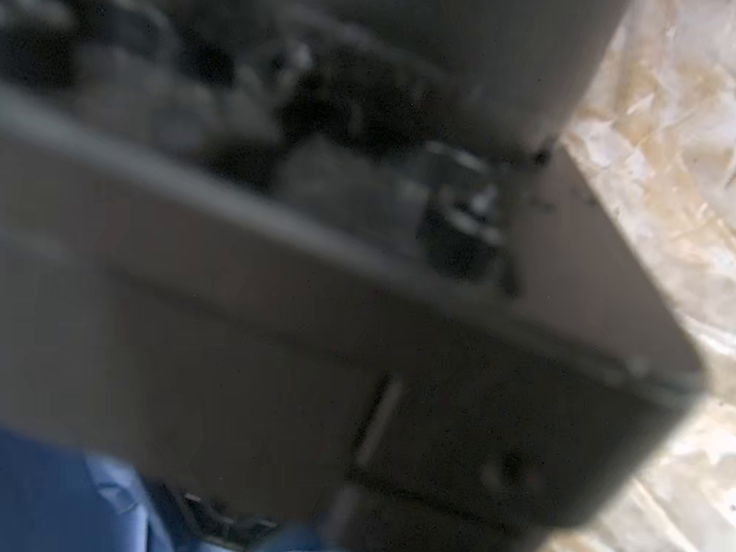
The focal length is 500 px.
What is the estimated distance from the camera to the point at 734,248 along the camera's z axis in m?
0.092

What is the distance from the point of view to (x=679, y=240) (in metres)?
0.098

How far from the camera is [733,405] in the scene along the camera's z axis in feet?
0.266

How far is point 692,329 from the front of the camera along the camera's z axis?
3.52 inches

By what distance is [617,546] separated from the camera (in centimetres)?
8.0

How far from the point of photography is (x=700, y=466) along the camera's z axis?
3.13 inches

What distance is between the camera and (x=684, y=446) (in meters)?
0.082
